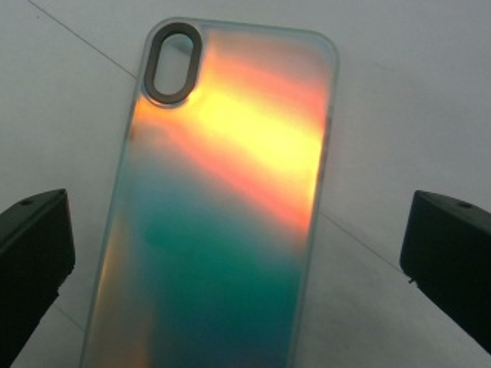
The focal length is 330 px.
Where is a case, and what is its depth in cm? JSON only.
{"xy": [226, 230], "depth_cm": 12.5}
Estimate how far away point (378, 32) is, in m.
0.130
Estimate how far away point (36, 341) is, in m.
0.131
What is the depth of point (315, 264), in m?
0.124
